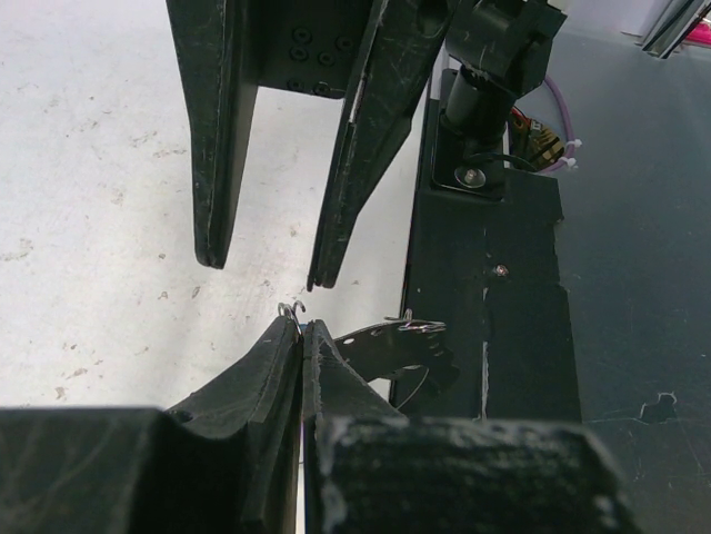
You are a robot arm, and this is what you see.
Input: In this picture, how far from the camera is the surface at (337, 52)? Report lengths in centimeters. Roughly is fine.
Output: 13 centimeters
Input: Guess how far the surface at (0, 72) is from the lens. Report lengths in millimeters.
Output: 472 millimeters
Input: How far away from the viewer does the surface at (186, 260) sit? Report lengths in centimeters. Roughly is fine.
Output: 38 centimeters
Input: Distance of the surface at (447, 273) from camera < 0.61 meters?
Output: yes
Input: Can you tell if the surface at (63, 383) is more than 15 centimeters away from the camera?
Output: yes
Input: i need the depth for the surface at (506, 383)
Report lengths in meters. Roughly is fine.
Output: 0.36 meters
